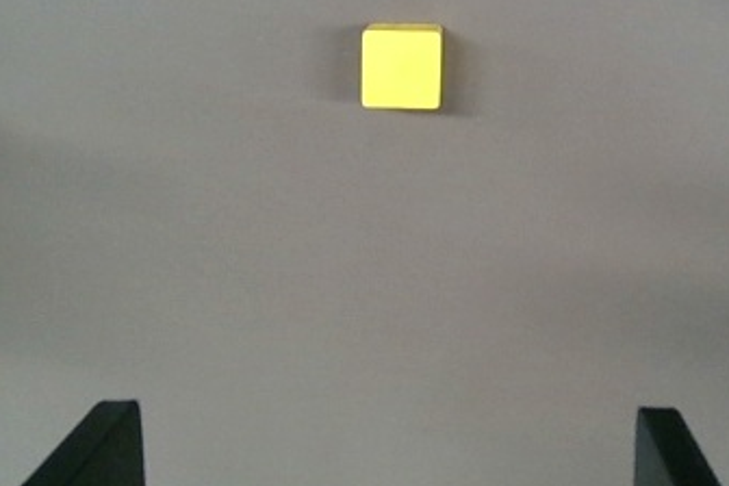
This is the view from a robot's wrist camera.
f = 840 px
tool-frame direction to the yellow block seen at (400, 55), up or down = Up.
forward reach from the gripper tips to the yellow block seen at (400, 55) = 0.373 meters.
